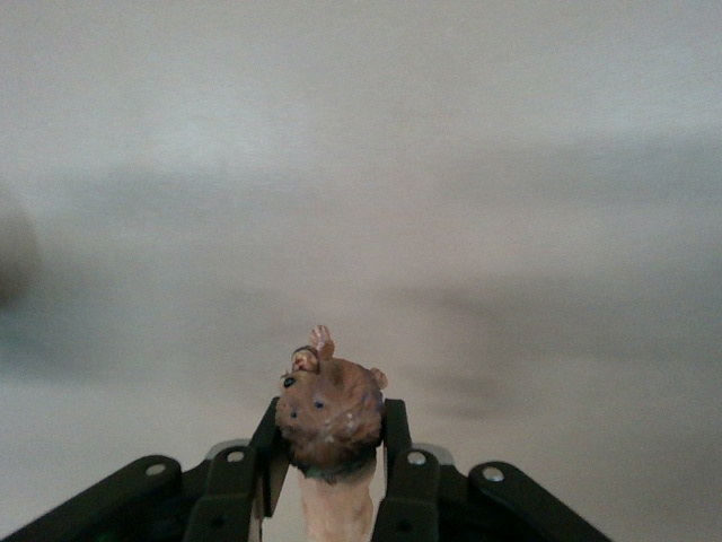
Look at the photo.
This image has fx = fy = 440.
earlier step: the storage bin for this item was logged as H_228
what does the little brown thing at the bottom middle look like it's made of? painted plastic or resin
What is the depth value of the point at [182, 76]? Seen from the camera, the point at [182, 76] lies at a depth of 9.9 inches.
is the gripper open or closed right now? mostly closed, with a gap between the jaws
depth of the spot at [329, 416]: The distance from the camera to the spot at [329, 416] is 4.7 inches.
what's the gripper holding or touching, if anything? it's holding a small brown and tan figurine between its jaws.
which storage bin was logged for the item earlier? H_228
